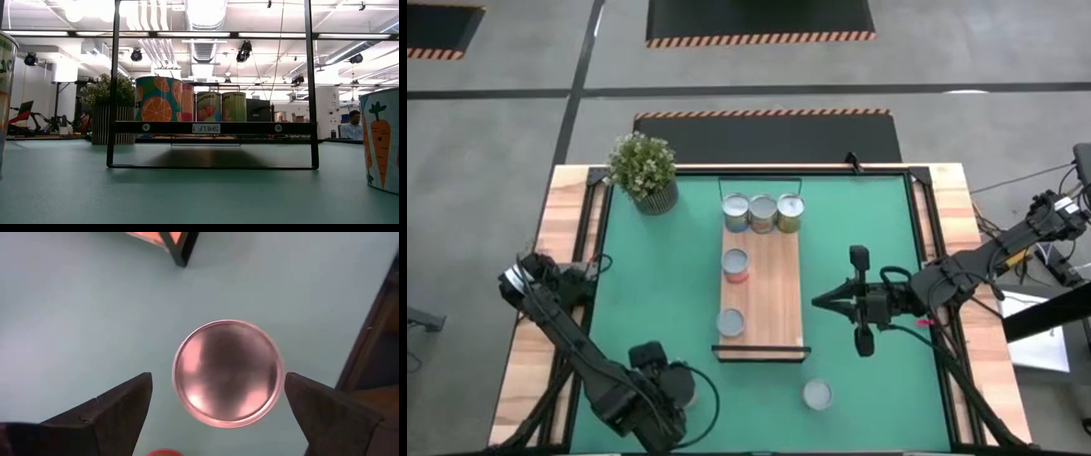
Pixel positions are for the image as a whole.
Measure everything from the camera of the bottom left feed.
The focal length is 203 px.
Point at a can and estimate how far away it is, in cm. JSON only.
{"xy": [227, 370], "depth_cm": 12.6}
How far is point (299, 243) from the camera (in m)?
0.21
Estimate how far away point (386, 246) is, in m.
0.20
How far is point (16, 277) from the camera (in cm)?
22.5
